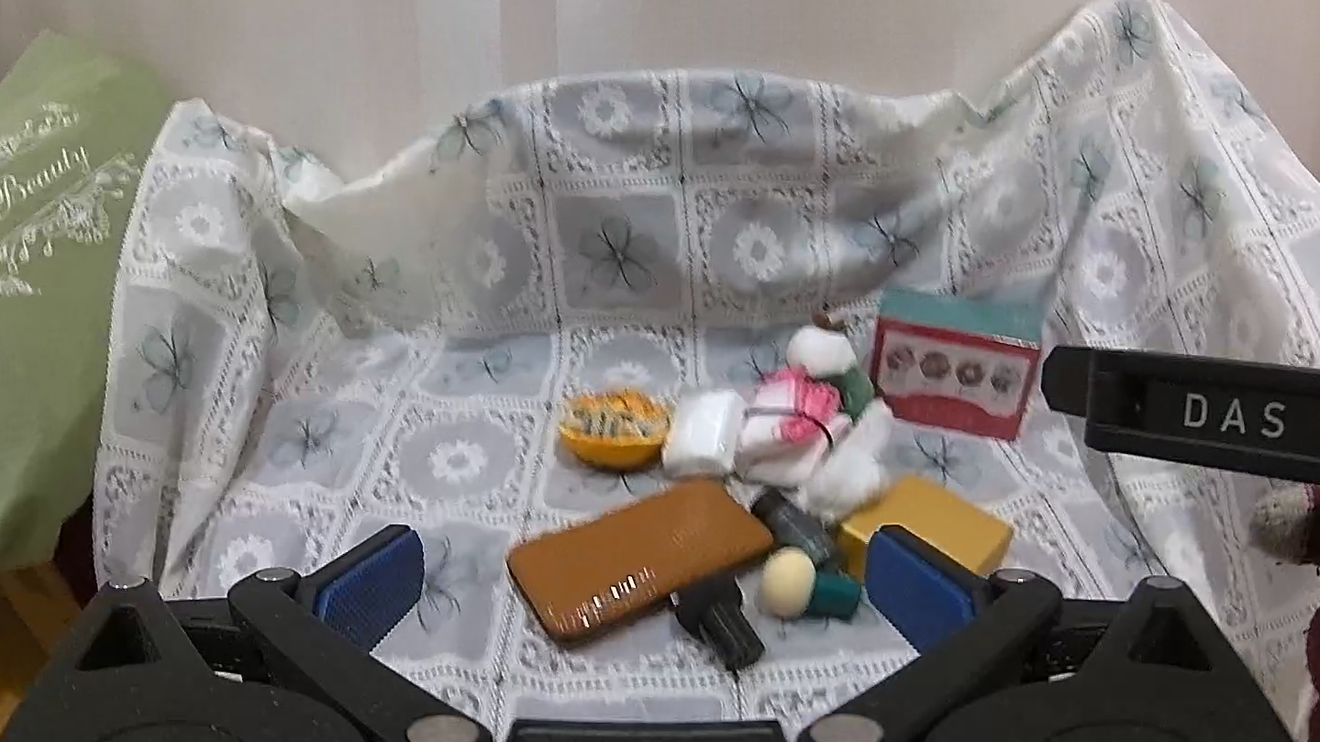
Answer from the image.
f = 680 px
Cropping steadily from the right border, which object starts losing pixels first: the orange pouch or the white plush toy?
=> the white plush toy
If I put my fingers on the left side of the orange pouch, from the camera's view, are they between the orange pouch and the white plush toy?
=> no
